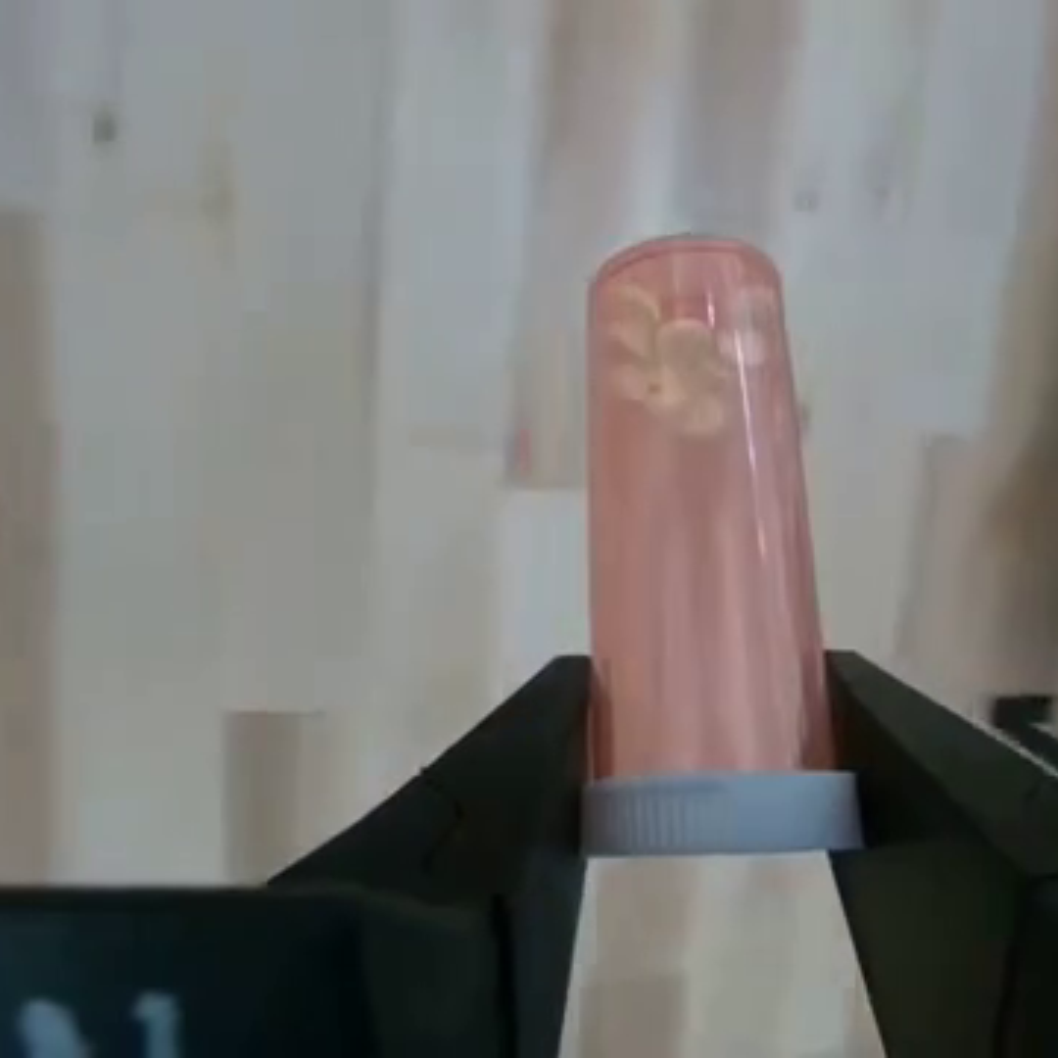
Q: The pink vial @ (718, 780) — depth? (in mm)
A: 83
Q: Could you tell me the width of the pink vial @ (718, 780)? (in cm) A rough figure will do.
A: 2
